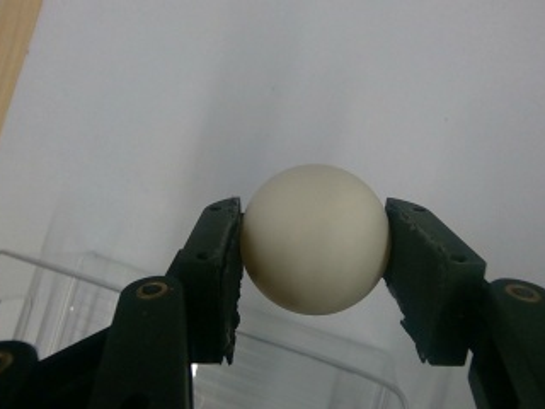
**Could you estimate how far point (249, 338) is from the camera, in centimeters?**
approx. 27.0 centimeters

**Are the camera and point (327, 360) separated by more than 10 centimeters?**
yes

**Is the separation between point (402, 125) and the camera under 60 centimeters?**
yes

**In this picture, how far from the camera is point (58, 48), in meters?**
approx. 0.354 meters

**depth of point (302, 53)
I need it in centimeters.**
approx. 28.8 centimeters

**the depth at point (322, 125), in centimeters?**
approx. 27.7 centimeters

